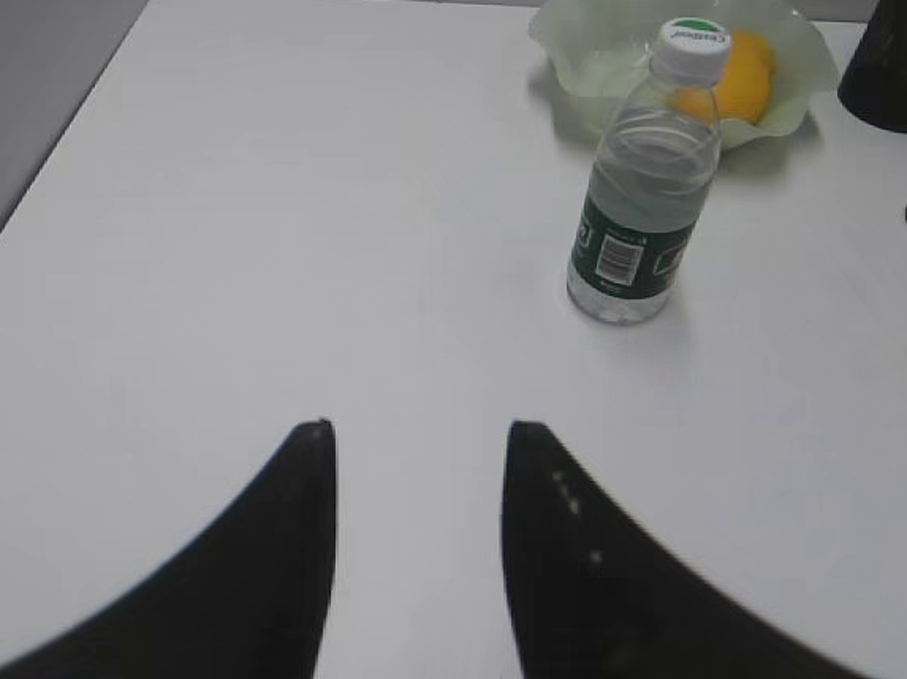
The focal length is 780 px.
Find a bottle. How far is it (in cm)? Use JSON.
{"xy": [659, 152], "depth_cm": 37.2}
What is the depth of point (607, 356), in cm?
43.7
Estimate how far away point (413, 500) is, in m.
0.377
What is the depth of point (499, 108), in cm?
59.6
